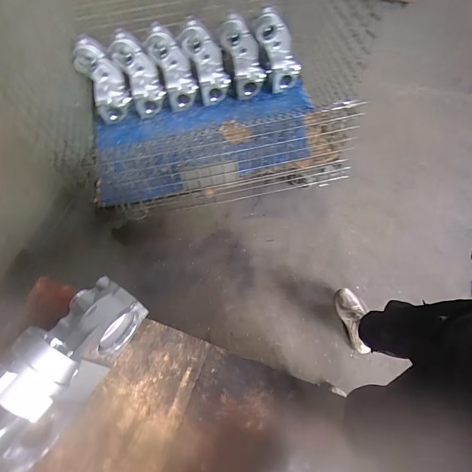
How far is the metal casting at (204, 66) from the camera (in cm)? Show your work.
Edge pixels: (188, 17), (221, 101)
Actual span: about 45.1 cm
Apparent span = sqrt((221 - 188)^2 + (101 - 17)^2) = 90 px
Focal length: about 320 px
Depth = focal length * actual span / apparent span = 320 * 45.1 / 90 = 160.4 cm
